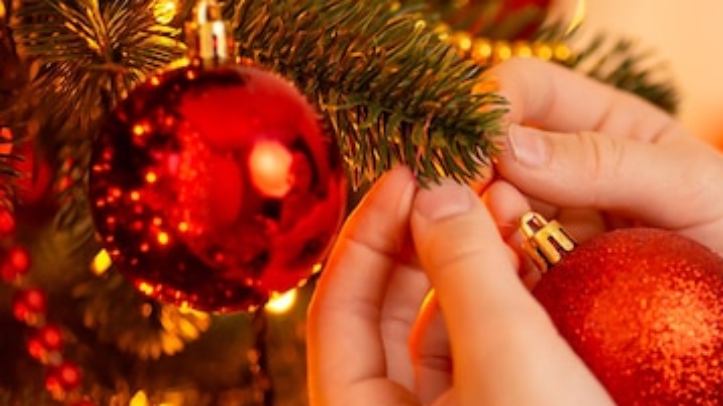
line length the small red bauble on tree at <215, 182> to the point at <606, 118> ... 19.6 centimeters
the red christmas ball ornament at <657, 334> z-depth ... 51.1 centimeters
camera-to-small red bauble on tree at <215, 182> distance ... 46.7 centimeters
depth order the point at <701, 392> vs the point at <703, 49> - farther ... The point at <703, 49>
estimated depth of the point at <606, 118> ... 64.3 centimeters
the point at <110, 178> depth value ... 47.3 centimeters
